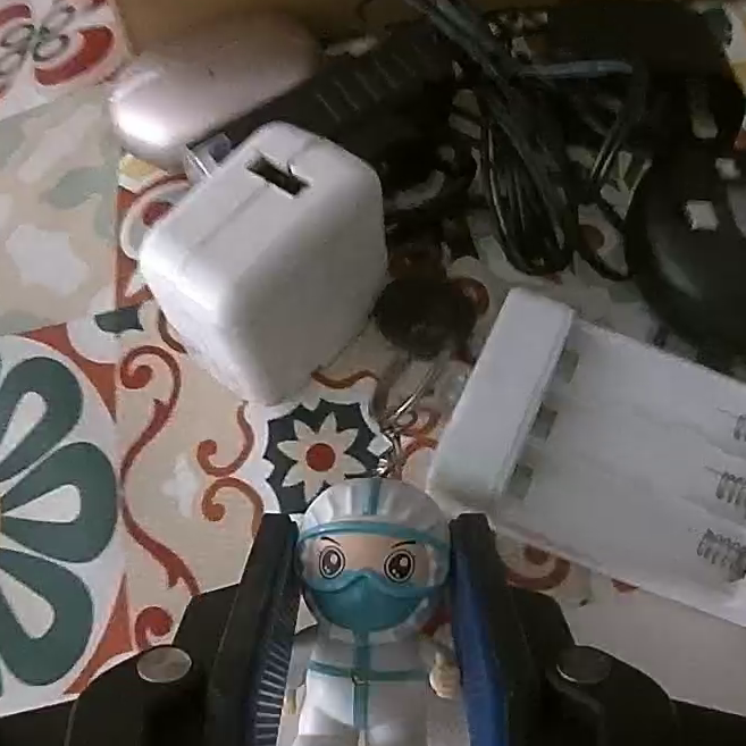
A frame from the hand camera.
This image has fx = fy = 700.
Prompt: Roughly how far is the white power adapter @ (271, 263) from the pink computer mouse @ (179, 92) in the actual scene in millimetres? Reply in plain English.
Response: I'd say 81 mm.

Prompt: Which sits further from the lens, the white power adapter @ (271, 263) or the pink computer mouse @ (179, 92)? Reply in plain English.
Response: Probably the pink computer mouse.

